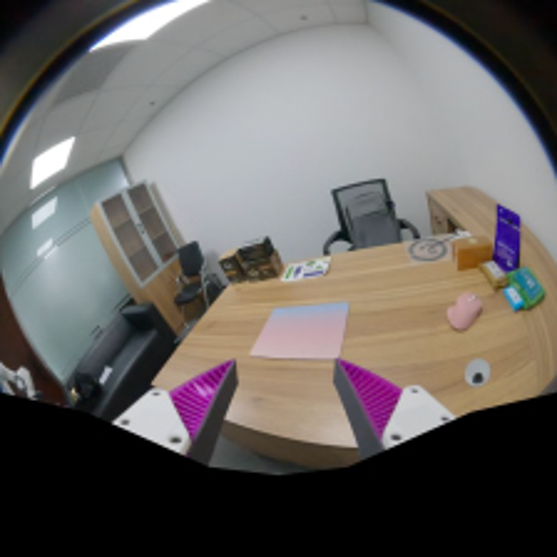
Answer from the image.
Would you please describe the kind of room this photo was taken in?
It looks like an office with plain white walls and lit ceiling panels.
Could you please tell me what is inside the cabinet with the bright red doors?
The cabinet's doors aren't bright red; they have greyish panels in pale frames, and I can't make out what is inside.
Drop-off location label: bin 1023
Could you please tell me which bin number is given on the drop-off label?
The drop-off label gives bin 1023.
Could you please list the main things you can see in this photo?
I can see a desk with a flat pastel sheet, a pink object and some small colourful boxes on it, along with office chairs, a cabinet and a dark sofa.
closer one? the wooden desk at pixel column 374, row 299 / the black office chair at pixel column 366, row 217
The wooden desk
